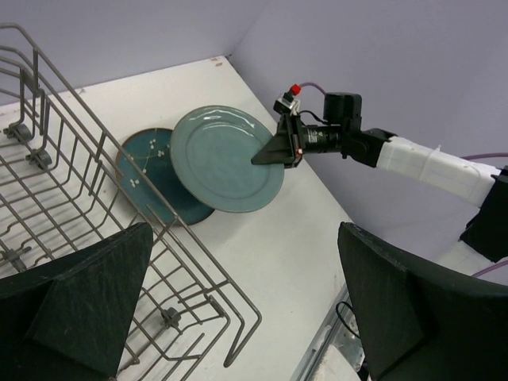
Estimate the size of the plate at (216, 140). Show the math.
Actual size: about 21.5 cm
Opposite edges: (206, 107), (245, 211)
Size in pixels = sqrt((245 - 206)^2 + (211 - 107)^2) = 111 px
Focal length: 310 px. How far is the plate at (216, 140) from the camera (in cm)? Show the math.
Distance = focal length * actual size / size in pixels = 310 * 21.5 / 111 = 60.0 cm
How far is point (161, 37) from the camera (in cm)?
64.8
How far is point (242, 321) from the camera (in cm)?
36.5
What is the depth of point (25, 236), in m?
0.439
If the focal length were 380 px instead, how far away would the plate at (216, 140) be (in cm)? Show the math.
Distance = focal length * actual size / size in pixels = 380 * 21.5 / 111 = 73.6 cm
